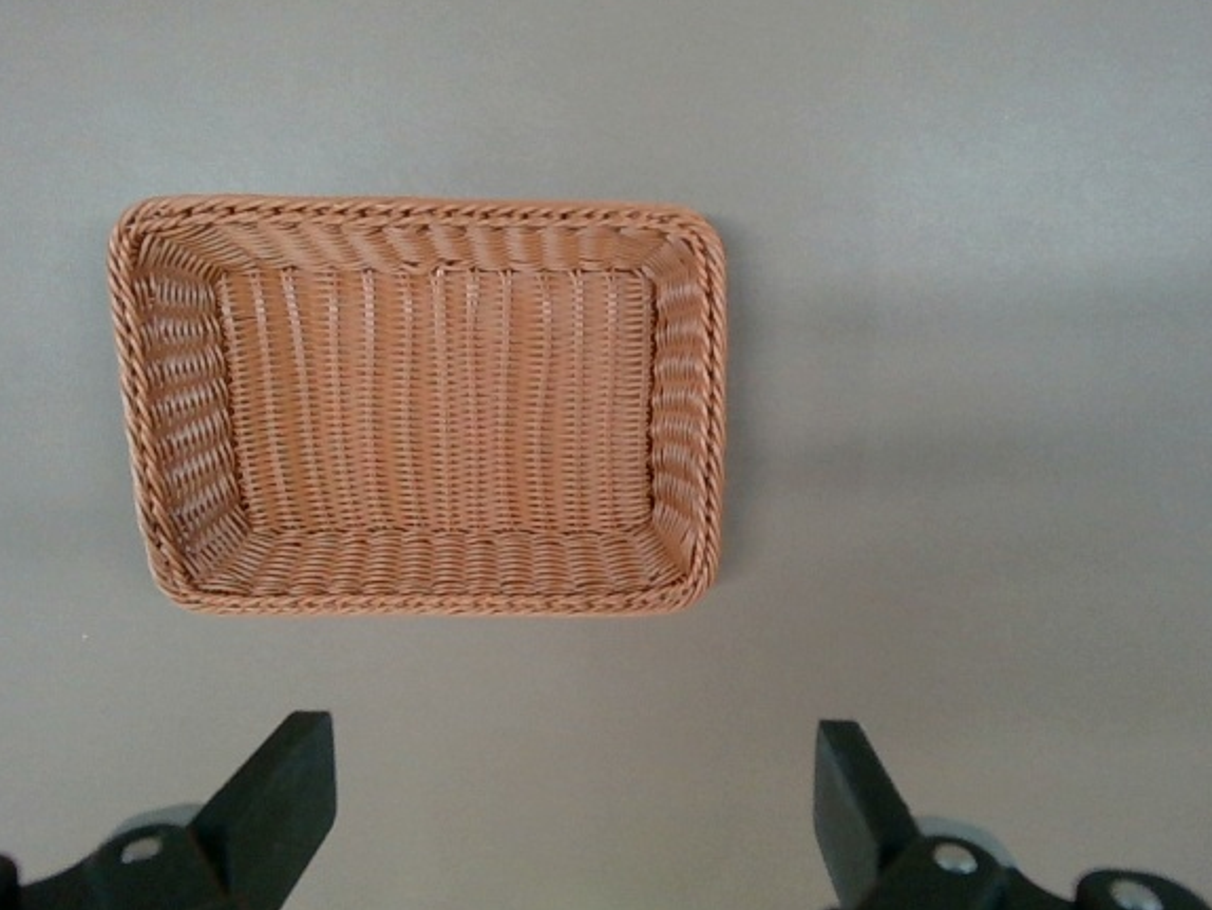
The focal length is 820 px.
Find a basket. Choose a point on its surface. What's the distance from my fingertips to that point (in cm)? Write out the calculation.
Where the fingertips would meet: at (576, 764), depth ~ 16.4 cm
Basket: at (402, 404), depth ~ 53.3 cm
Forward = object depth - fingertip depth = 53.3 - 16.4 = 36.9 cm
Right of the fingertips ~ -13.6 cm
Down from the fingertips ~ -9.5 cm
Straight-line distance = sqrt(forward**2 + right**2 + down**2) = sqrt(36.9**2 + (-13.6)**2 + (-9.5)**2) = 40.5 cm
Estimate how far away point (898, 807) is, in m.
0.12
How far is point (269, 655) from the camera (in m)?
0.57
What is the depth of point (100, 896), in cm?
9.8
